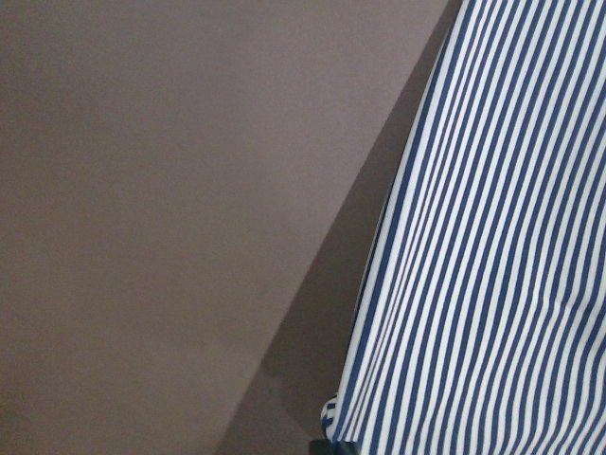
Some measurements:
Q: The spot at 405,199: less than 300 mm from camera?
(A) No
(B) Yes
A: B
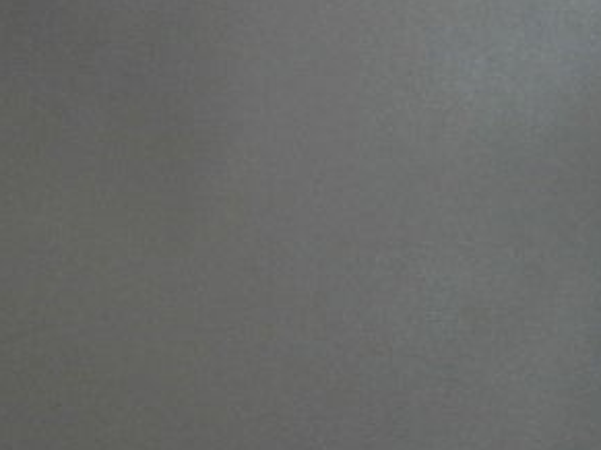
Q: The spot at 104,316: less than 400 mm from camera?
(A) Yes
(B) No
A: A
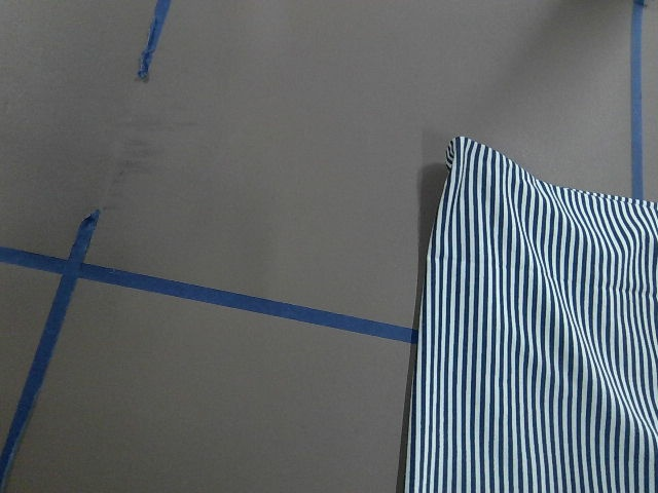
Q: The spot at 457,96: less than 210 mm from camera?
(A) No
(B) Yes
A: A
